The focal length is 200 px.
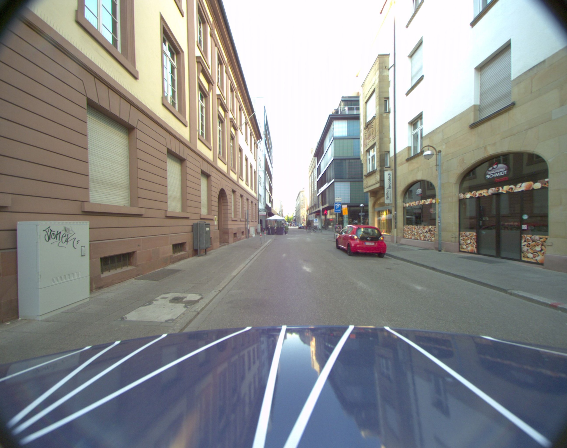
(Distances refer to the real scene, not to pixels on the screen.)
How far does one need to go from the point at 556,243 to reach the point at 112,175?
11710 mm

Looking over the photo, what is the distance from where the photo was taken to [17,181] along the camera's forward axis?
3.05 m

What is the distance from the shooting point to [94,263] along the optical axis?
4.21m

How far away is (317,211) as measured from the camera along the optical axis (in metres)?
42.6

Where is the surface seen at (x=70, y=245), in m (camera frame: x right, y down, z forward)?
(-3.68, 0.33, 3.42)

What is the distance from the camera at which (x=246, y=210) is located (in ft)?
64.8

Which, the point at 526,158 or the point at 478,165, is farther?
the point at 478,165

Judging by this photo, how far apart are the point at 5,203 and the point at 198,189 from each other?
6517 millimetres

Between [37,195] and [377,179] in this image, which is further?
[377,179]

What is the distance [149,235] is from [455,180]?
38.7 feet

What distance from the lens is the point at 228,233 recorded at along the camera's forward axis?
13.8 meters

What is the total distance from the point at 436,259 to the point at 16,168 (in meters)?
11.7

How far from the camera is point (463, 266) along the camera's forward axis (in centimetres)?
693

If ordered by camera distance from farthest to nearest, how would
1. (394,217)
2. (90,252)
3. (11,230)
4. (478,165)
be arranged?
(394,217)
(478,165)
(90,252)
(11,230)

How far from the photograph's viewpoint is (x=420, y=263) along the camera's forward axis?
768 centimetres

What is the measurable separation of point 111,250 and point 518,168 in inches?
565

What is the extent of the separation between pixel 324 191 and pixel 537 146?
3183 cm

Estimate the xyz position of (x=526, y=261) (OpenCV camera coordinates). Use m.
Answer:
(7.51, 1.09, 6.20)

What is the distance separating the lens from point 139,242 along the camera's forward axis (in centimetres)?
555

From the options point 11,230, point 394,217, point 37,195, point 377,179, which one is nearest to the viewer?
point 11,230

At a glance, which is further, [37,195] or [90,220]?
[90,220]

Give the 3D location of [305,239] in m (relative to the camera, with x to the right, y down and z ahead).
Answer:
(2.04, 1.28, 19.01)

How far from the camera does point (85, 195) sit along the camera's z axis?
4.22 meters
